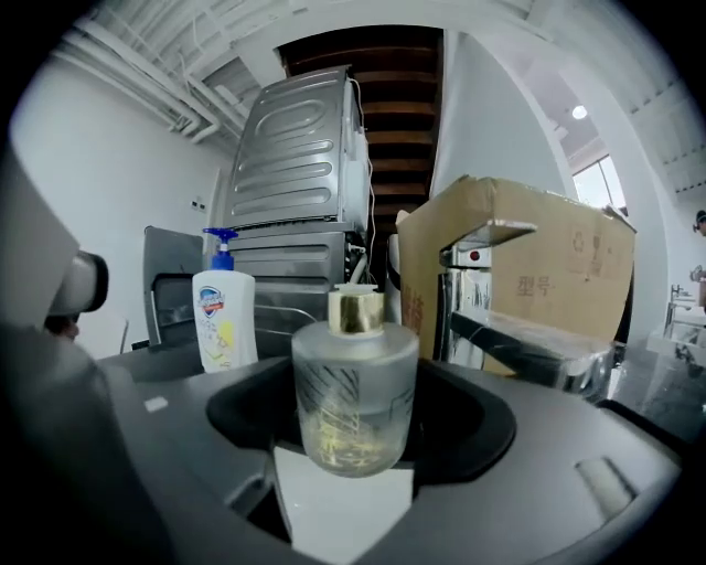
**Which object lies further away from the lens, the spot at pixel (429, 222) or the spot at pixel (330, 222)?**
The spot at pixel (330, 222)

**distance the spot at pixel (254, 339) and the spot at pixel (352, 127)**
~76.6 cm

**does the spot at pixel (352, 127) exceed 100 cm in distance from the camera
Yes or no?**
No

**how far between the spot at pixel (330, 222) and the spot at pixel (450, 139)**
~159.5 cm

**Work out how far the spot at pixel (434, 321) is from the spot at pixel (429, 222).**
~17.5 cm

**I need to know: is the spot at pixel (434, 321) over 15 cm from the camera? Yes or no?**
Yes

